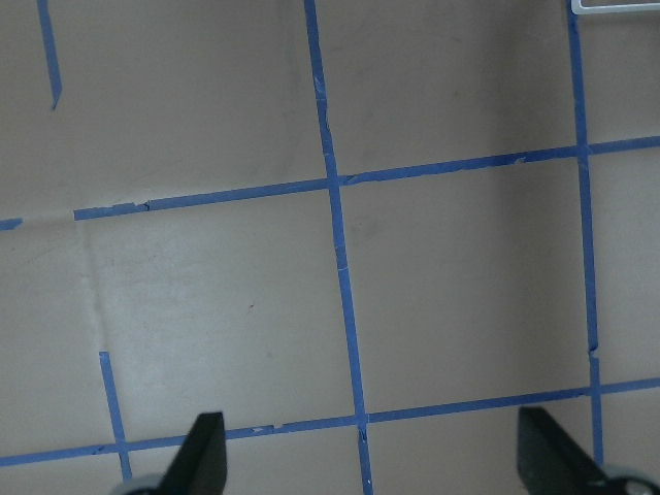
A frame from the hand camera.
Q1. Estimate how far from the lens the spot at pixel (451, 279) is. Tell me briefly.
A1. Roughly 46.2 centimeters.

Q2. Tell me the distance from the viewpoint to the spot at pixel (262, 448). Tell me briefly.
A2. Its depth is about 48.3 centimeters.

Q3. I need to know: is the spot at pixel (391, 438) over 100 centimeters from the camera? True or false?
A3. false

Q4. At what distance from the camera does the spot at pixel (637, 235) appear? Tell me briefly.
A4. I'd say 45.7 centimeters.

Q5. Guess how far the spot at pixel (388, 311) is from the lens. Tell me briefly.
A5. 46.6 centimeters, roughly.

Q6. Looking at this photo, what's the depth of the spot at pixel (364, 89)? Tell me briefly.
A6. 44.0 centimeters from the camera.

